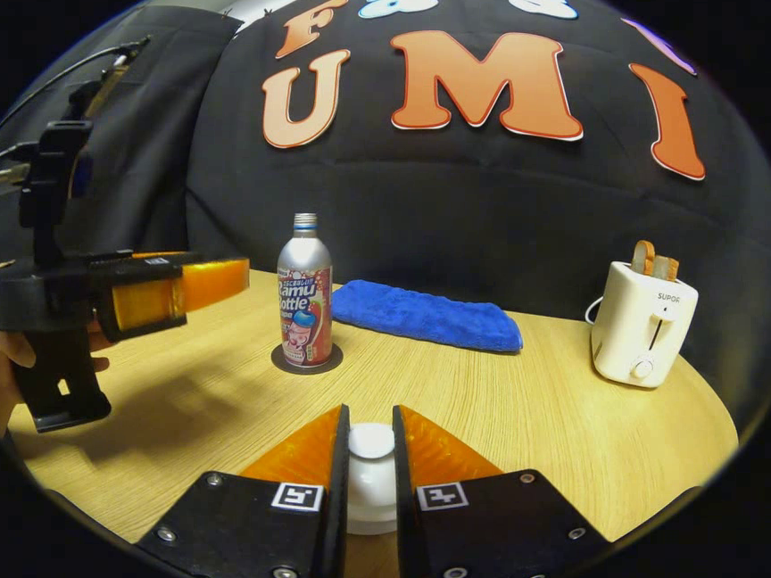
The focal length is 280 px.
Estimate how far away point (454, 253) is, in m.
0.541
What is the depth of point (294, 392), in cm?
28.5
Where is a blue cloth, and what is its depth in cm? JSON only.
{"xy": [427, 316], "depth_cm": 47.1}
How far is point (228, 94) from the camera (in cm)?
64.6
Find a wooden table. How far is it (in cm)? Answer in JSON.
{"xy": [526, 423], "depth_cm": 22.7}
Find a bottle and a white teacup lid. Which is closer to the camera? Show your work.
Bottle: pixel (305, 293), depth ≈ 30.4 cm
White teacup lid: pixel (371, 481), depth ≈ 9.3 cm
Depths: 9.3 < 30.4
Answer: white teacup lid
